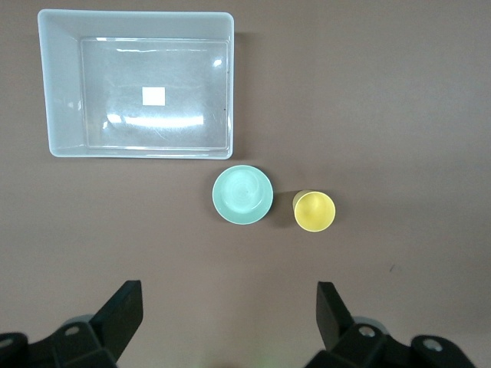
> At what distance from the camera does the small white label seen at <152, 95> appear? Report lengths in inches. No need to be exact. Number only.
23
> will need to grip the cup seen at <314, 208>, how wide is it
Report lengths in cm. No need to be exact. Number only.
8
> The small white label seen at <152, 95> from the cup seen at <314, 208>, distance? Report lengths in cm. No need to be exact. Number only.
40
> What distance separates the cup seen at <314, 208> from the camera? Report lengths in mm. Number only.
590
